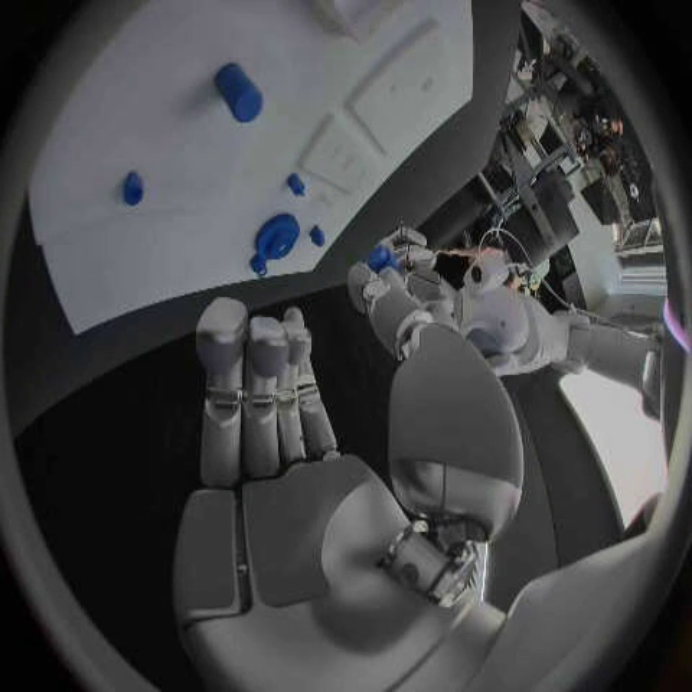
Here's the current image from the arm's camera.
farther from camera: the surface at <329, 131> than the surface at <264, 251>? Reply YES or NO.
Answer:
NO
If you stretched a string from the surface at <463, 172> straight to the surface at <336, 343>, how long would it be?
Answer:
Approximately 32.5 in
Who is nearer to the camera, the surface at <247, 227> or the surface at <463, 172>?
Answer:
The surface at <247, 227>
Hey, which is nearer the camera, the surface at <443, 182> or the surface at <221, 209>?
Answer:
The surface at <221, 209>
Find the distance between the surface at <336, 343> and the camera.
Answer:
Approximately 40.5 in
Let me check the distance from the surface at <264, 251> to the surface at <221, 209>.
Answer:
Approximately 3.1 in
